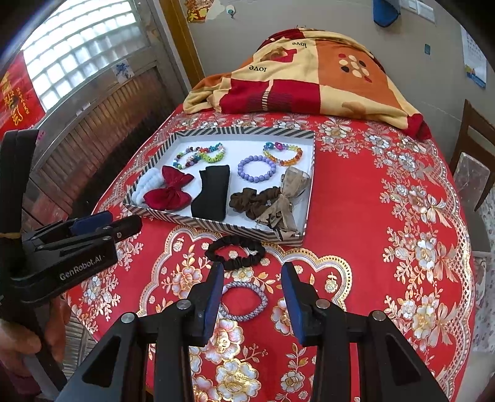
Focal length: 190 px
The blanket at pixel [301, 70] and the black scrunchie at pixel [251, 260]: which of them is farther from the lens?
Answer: The blanket is further away.
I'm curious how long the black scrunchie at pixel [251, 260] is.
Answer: Maybe 7.7cm.
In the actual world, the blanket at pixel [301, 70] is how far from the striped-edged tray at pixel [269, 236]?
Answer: Roughly 49.4cm in a straight line.
